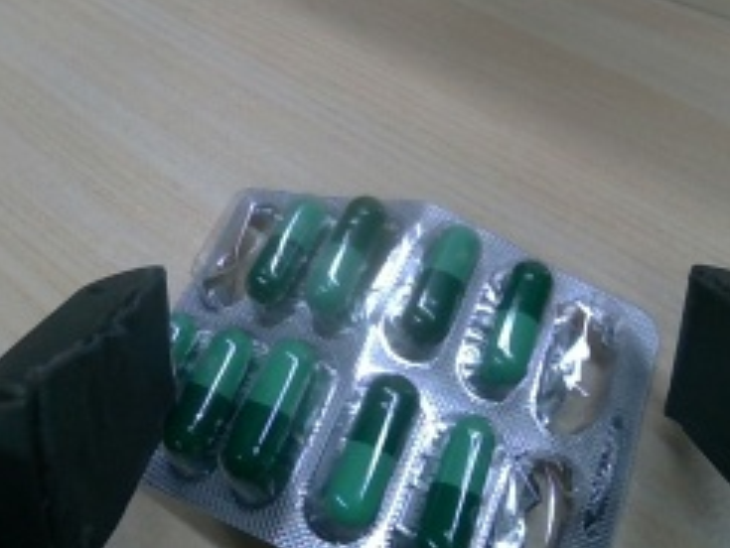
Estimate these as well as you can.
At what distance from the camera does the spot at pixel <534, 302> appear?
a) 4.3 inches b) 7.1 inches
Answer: a)
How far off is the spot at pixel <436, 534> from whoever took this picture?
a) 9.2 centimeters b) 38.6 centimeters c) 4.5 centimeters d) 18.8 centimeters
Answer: a)
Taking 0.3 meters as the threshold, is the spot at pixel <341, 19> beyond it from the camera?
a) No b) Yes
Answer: a)
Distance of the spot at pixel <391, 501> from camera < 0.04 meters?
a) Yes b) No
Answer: b)
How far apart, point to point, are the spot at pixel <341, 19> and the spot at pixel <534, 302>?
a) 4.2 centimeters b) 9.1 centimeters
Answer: b)
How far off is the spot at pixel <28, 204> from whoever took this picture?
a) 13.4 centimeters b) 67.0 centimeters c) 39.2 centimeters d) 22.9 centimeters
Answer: a)
